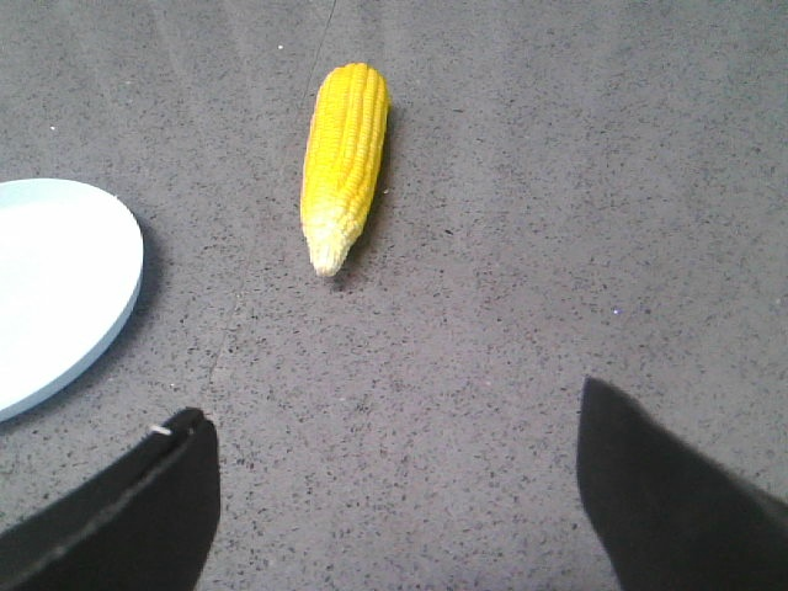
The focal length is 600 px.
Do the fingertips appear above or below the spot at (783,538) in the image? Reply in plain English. In the image, the fingertips are above the spot at (783,538).
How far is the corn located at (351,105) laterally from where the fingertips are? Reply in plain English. 3.1 centimeters to the left or so.
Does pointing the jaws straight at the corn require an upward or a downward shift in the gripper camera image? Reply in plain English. I'd say up.
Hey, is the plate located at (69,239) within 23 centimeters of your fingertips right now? no
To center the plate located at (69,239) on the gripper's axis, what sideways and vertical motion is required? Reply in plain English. It's 21.1 centimeters to the left and 4.2 centimeters down.
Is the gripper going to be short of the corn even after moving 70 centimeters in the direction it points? no
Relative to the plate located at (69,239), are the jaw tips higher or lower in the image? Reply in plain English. In the image, the jaw tips appear lower than the plate located at (69,239).
